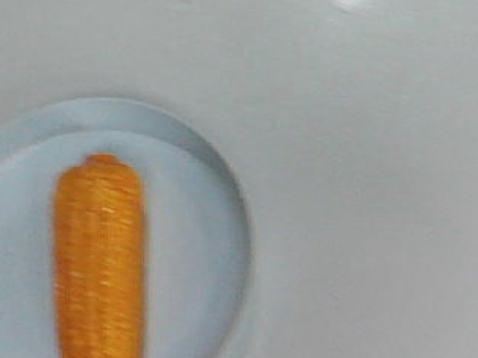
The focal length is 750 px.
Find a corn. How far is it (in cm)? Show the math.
Location: (99, 200)
Endpoints: (55, 287), (143, 285)
Apparent span = √((143 − 55)² + (287 − 285)²) = 88 px
True span ≈ 4.3 cm
Distance from the camera = focal length × true span / apparent span = 750 × 4.3 / 88 = 36.6 cm
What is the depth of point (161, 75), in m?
0.430
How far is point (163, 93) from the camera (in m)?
0.428
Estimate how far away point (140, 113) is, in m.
0.421
